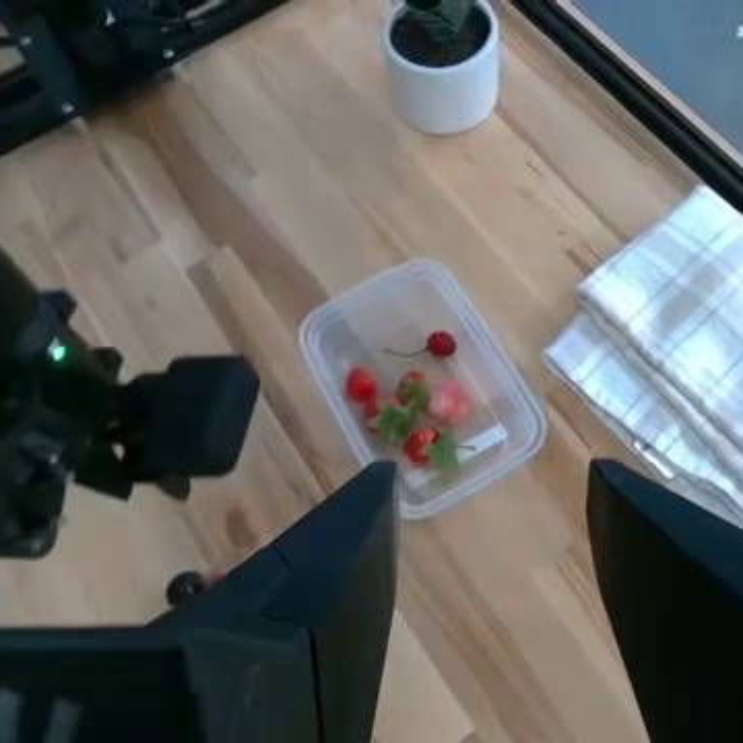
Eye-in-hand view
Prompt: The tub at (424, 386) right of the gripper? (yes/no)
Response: No.

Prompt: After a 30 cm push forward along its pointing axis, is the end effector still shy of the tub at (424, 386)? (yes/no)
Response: Yes.

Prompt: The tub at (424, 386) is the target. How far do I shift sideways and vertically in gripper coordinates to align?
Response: Left: 2.1 cm and down: 13.4 cm.

